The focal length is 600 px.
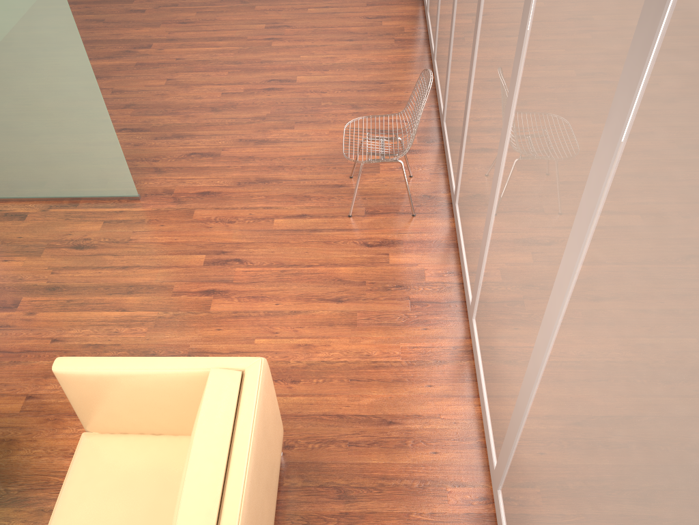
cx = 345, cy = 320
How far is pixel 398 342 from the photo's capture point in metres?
3.45

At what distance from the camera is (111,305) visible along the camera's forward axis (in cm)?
372

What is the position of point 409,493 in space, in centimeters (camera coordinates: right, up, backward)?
(30, -81, -285)

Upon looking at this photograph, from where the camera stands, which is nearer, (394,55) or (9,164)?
(9,164)

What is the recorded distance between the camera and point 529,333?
7.14 ft

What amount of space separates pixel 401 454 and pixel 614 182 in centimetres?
189

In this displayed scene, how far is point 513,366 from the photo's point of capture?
2.42 metres

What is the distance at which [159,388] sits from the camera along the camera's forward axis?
245 centimetres

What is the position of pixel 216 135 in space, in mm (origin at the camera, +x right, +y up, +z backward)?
(-1051, 1522, -4935)

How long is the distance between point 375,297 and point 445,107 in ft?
6.08

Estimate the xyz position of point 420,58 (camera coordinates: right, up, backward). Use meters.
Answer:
(0.71, 2.46, -5.66)

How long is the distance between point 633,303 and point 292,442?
207 cm

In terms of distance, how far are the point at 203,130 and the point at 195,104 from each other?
0.44m

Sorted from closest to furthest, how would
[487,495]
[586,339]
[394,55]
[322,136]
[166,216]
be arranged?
1. [586,339]
2. [487,495]
3. [166,216]
4. [322,136]
5. [394,55]

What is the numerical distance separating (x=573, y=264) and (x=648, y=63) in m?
0.57

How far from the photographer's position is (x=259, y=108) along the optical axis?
5185 millimetres

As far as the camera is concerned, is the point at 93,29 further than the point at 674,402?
Yes

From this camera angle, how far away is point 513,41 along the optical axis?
2398mm

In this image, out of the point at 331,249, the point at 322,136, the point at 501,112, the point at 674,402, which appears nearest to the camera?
the point at 674,402

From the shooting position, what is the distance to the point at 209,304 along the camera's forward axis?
3.70 meters

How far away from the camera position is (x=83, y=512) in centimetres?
240

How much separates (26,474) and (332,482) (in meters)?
1.52

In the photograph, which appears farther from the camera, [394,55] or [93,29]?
[93,29]
